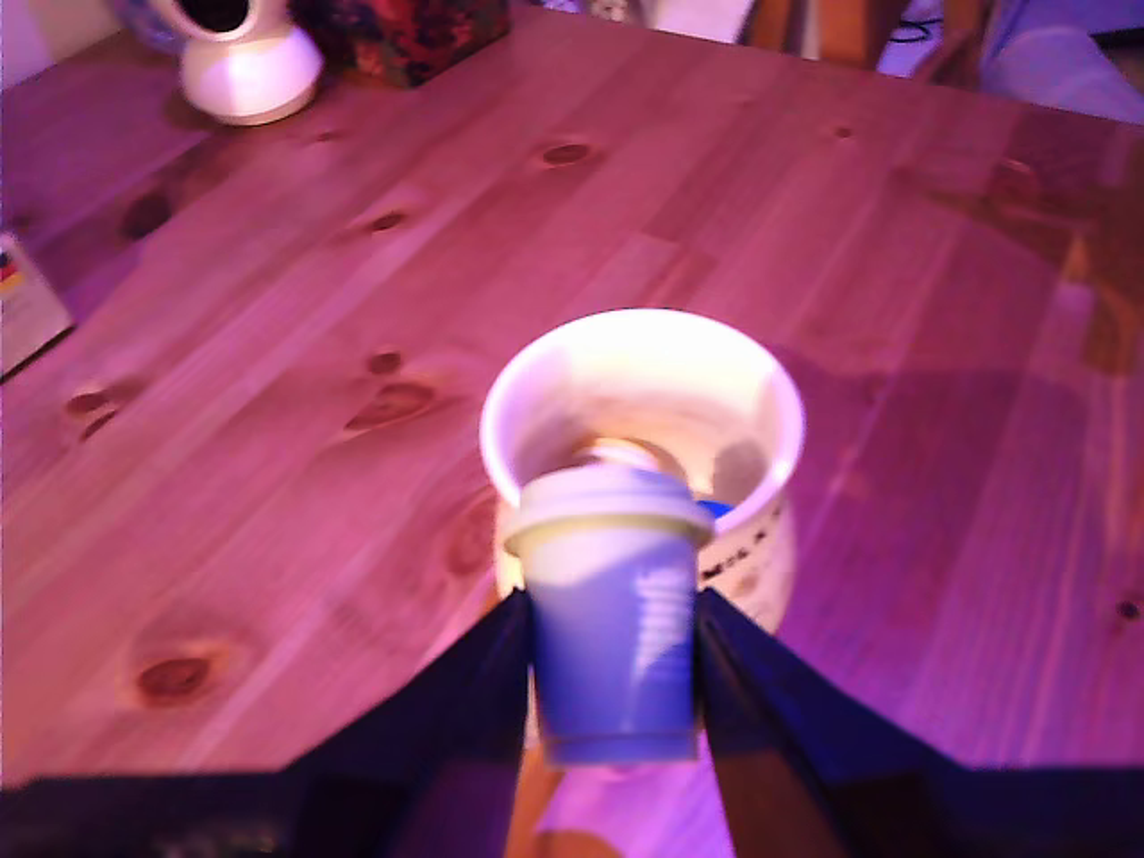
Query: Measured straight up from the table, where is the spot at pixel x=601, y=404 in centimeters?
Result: 5.7 centimetres
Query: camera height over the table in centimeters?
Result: 24.3 centimetres
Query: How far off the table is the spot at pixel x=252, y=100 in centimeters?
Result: 1.7 centimetres
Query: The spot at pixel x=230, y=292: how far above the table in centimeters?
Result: 0.0 centimetres
